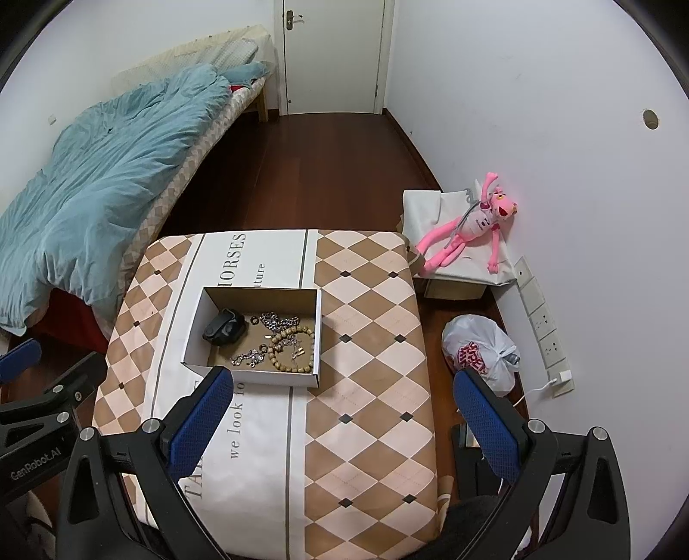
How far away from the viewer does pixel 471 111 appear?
809 mm

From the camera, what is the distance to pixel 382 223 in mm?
1211

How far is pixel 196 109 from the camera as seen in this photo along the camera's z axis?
751 millimetres

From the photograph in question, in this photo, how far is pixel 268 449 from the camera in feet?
0.99

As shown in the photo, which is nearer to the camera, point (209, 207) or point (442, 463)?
point (442, 463)

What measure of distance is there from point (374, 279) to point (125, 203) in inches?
23.79

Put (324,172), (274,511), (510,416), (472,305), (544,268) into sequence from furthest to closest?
1. (324,172)
2. (472,305)
3. (544,268)
4. (274,511)
5. (510,416)

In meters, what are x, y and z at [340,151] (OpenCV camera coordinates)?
(-0.009, -0.938, 1.591)

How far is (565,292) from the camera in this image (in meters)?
0.52

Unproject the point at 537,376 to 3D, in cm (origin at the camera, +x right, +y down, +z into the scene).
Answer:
(60.4, 25.8, 62.5)

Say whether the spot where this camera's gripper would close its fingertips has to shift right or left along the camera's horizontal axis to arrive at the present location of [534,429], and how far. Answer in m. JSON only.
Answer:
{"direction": "right", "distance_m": 0.061}

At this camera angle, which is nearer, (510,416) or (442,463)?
(510,416)

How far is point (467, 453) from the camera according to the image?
63.7 cm

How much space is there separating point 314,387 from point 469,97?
118.7cm

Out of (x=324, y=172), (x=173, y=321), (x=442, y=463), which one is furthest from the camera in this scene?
(x=324, y=172)

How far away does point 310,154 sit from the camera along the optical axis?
5.125 ft

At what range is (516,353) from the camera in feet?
2.16

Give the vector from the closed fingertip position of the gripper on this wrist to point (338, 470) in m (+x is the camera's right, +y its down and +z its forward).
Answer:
(-0.005, 0.196, 0.162)

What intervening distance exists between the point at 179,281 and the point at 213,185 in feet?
3.92

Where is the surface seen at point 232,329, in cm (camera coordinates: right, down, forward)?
(-16.5, 5.5, 37.6)

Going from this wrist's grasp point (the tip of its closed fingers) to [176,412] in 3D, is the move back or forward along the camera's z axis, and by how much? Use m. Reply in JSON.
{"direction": "back", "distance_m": 0.058}

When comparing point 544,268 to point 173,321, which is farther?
point 544,268

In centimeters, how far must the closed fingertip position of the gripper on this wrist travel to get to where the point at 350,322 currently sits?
28.5

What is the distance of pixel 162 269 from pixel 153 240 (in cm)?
23.5

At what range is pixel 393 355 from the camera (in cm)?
38.5

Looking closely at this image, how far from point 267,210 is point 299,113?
147.6 centimetres

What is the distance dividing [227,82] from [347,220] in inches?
43.05
